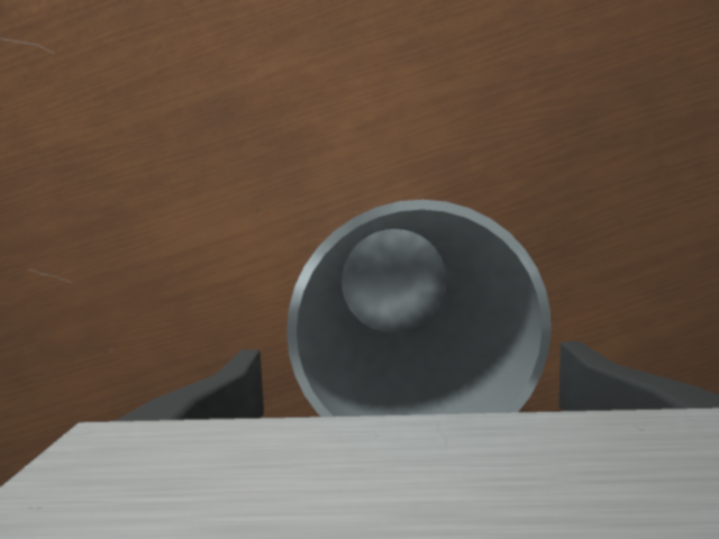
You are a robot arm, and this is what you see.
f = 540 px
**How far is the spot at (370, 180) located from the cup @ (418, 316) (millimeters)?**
~72mm

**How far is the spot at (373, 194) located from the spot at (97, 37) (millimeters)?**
~150mm

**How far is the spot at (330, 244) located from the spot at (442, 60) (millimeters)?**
~140mm

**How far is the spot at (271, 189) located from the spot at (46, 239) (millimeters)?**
~114mm

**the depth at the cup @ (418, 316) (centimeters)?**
~27.4cm

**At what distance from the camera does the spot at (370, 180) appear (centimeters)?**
~26.8cm

